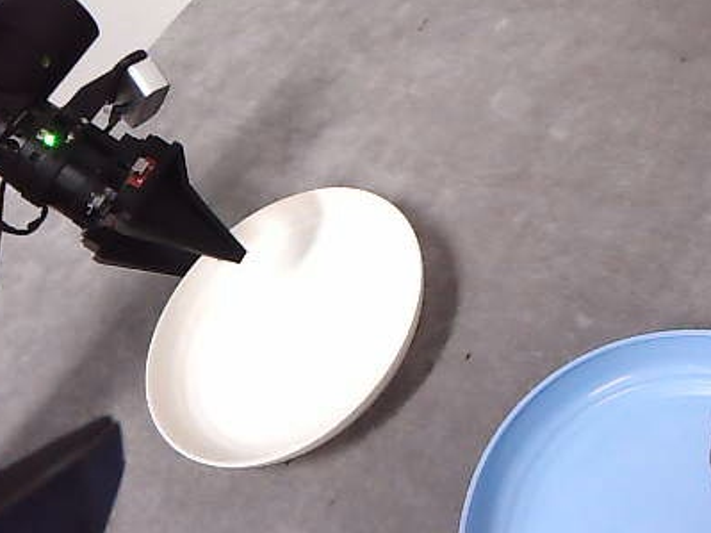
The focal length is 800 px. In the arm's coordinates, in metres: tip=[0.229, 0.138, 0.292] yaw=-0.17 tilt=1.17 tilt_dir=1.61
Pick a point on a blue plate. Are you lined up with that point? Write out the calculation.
Blue plate: at (706, 507)
Going straight down, the gripper lands: below the picture
Error right in the picture ≈ 0.014 m
Error up in the picture ≈ 0.096 m
Picture right, in the arm's axes = (cos(yaw), sin(yaw)) = (cos(-0.17), sin(-0.17)) = (0.986, -0.169)
Picture up, in the arm's axes = (-sin(yaw), cos(yaw)) = (0.169, 0.986)
Move = error right · picture right + error up · picture up = 0.014 · (0.986, -0.169) + 0.096 · (0.169, 0.986) = (0.030, 0.092) m
Target = tip + move = (0.229, 0.138) + (0.030, 0.092) = (0.259, 0.230) m
Length of the move = √(0.030² + 0.092²) = 0.097 m
Lined up (within 0.02 m)? 0.097 ≥ 0.02, so no
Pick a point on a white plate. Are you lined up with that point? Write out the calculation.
White plate: at (287, 330)
Going straight down, the gripper lands: below the picture
Error right in the picture ≈ -0.209 m
Error up in the picture ≈ 0.249 m
Picture right, in the arm's axes = (cos(yaw), sin(yaw)) = (cos(-0.17), sin(-0.17)) = (0.986, -0.169)
Picture up, in the arm's axes = (-sin(yaw), cos(yaw)) = (0.169, 0.986)
Move = error right · picture right + error up · picture up = -0.209 · (0.986, -0.169) + 0.249 · (0.169, 0.986) = (-0.164, 0.281) m
Target = tip + move = (0.229, 0.138) + (-0.164, 0.281) = (0.065, 0.419) m
Length of the move = √((-0.164)² + 0.281²) = 0.325 m
Lined up (within 0.02 m)? 0.325 ≥ 0.02, so no
